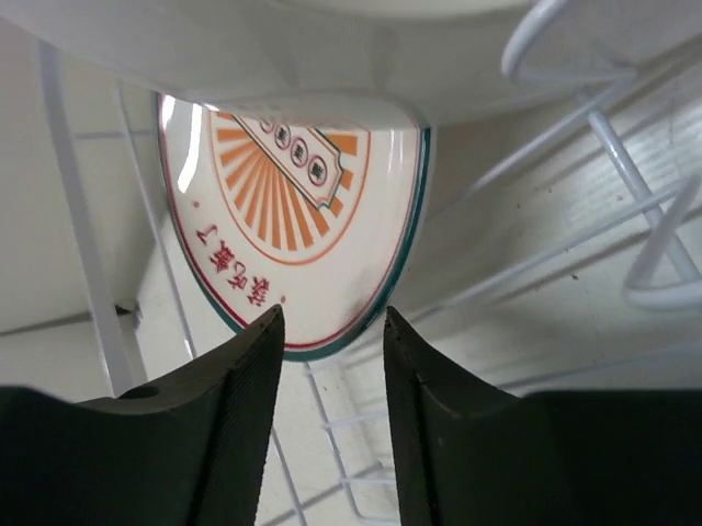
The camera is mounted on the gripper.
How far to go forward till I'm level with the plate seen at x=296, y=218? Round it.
5 centimeters
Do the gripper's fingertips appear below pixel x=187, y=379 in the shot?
No
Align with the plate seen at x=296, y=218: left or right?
Left
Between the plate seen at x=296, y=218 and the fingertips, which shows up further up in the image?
The plate seen at x=296, y=218
